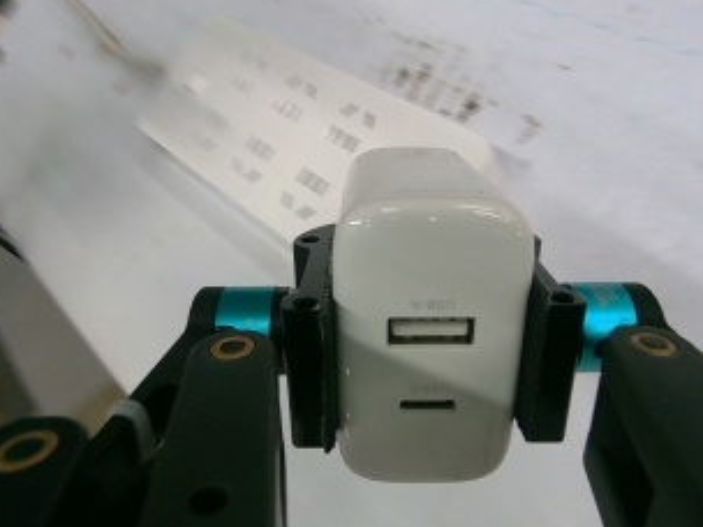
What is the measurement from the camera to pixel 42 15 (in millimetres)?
464

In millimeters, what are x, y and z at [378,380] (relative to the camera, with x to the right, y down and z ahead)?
(5, 21, 90)

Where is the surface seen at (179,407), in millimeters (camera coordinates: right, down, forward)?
(-21, 18, 62)

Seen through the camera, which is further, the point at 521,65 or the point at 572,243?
the point at 521,65

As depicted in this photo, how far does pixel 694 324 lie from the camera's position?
0.611 feet

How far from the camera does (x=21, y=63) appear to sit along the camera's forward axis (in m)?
0.46

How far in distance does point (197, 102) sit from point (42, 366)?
1.30 m

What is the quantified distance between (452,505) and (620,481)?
0.15 metres

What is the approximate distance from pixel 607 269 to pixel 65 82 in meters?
0.43

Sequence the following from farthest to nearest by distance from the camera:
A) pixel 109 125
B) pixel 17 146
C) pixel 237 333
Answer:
1. pixel 17 146
2. pixel 109 125
3. pixel 237 333

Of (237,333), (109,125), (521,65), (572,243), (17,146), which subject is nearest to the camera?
(237,333)

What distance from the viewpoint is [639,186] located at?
0.21m

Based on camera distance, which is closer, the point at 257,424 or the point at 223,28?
the point at 257,424

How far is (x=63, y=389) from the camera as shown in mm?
1260

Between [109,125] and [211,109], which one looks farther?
[109,125]

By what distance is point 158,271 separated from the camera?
31.3cm

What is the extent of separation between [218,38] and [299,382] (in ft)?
0.91

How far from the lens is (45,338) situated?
1.35 m

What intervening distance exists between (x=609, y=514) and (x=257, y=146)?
0.776 feet

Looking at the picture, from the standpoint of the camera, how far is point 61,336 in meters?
1.32

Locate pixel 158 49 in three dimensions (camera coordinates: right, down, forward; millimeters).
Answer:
(-142, -158, 373)

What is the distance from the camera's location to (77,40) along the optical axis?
42.5 centimetres

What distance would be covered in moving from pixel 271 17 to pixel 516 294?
0.31m
